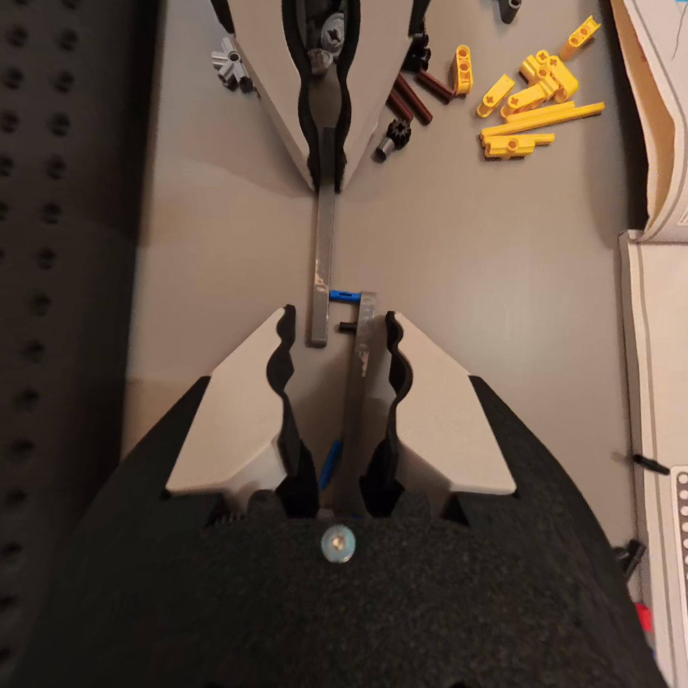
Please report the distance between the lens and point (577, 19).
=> 16.9 cm.
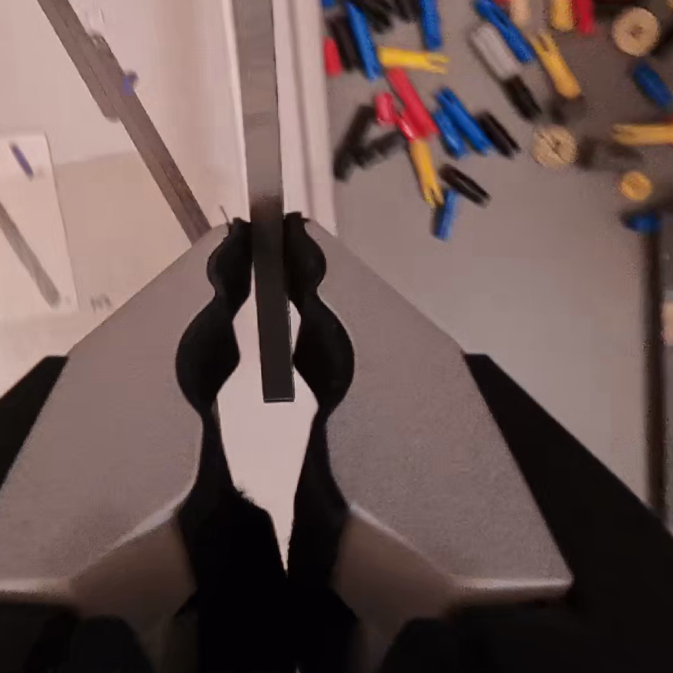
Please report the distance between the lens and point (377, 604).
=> 7.3 cm.
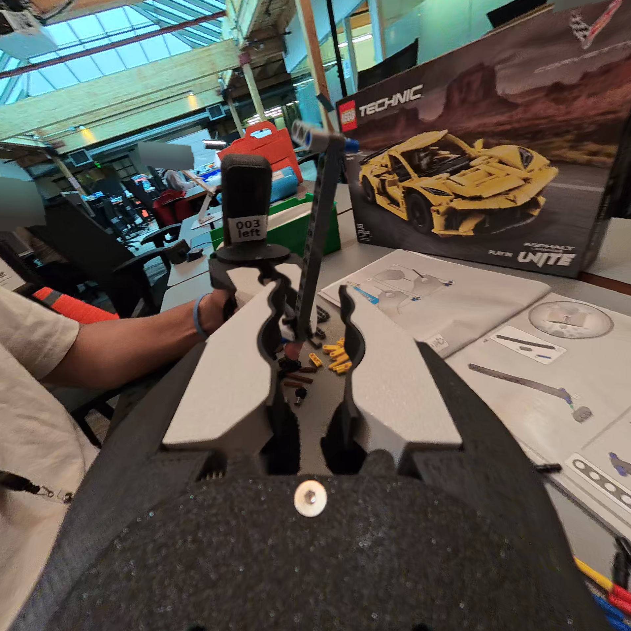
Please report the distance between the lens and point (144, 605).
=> 3.8 cm.
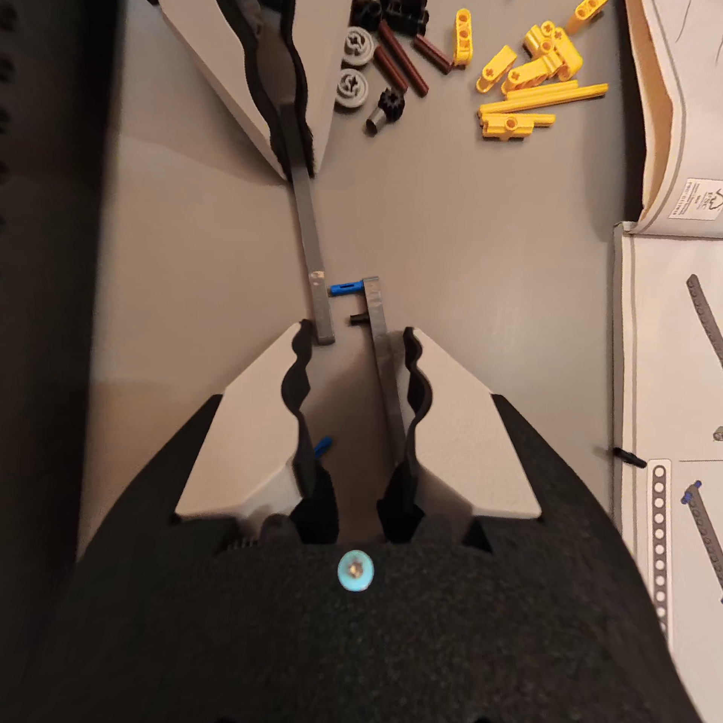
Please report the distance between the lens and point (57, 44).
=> 13.0 cm.
